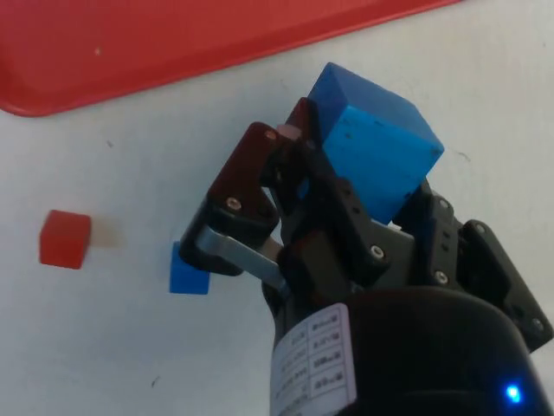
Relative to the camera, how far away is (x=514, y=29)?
0.344 metres

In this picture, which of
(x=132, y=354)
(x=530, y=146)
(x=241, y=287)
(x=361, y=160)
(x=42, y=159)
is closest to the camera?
(x=361, y=160)

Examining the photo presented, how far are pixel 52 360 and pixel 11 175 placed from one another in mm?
190

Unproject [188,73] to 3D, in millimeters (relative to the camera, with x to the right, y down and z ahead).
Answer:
(-56, -90, 329)

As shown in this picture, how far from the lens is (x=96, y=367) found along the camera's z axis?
0.486 metres

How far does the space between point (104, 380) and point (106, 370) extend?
13 millimetres

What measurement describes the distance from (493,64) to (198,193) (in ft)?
0.734

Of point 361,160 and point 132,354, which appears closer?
point 361,160

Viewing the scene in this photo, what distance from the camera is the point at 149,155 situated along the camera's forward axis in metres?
0.371

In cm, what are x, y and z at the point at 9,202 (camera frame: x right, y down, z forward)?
(-19.4, -1.1, 38.3)

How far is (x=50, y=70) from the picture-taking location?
1.086 ft

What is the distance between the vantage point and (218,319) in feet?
1.528

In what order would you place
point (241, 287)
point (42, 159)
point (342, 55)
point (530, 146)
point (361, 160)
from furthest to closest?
point (241, 287), point (530, 146), point (42, 159), point (342, 55), point (361, 160)

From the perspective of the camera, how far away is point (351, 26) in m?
0.323

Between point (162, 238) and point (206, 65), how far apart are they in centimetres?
14.7

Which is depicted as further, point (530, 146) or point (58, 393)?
point (58, 393)

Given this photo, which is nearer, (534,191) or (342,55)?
(342,55)

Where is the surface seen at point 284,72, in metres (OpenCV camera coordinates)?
(0.004, -0.095, 0.347)

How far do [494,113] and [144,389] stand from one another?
1.287ft

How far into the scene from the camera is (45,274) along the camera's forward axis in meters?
0.422

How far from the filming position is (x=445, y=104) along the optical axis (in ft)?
1.212

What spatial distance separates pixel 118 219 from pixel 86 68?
4.57 inches

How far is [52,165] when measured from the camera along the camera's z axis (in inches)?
14.55
